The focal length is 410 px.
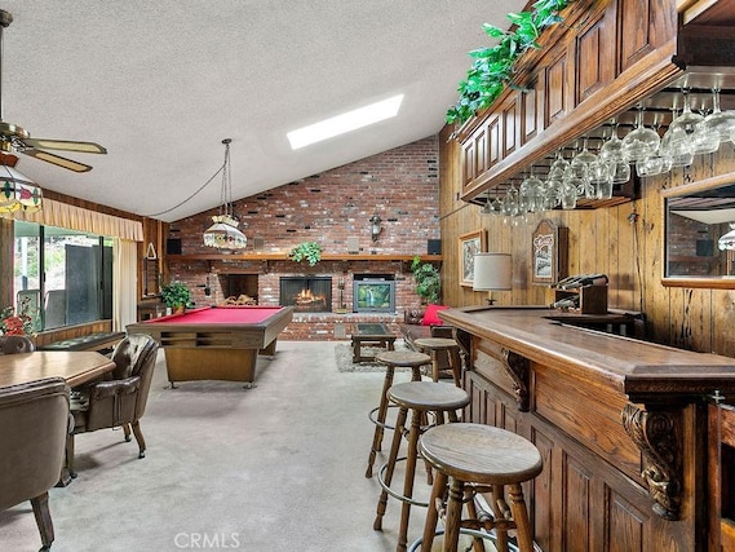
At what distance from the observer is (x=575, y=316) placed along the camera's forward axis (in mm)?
2001

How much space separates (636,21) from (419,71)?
376 centimetres

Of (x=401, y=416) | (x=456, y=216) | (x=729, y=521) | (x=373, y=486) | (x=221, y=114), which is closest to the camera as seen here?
(x=729, y=521)

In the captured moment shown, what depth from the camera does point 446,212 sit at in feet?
24.2

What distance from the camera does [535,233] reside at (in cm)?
380

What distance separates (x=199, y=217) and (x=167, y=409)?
489 cm

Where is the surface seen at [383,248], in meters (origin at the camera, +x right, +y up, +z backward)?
(0.28, 0.51, -7.76)

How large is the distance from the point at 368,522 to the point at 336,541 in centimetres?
21

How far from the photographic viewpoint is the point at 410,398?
74.0 inches

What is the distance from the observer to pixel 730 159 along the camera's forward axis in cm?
156

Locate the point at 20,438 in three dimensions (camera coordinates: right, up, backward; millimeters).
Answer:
(-1389, -650, -1575)

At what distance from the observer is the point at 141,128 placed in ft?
12.2

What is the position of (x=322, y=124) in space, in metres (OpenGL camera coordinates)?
(-0.60, 1.97, -5.31)

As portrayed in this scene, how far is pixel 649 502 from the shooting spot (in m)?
1.16

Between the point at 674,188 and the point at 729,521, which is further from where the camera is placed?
the point at 674,188

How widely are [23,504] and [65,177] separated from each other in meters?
3.66

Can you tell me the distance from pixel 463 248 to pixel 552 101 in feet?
15.7

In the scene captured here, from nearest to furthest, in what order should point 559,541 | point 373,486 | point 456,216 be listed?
point 559,541
point 373,486
point 456,216

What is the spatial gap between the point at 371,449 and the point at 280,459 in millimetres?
604

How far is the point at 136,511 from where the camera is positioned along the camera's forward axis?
6.82 ft

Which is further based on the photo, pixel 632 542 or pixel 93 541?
pixel 93 541

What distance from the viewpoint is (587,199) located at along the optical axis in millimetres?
2253

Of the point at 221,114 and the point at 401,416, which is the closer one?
the point at 401,416
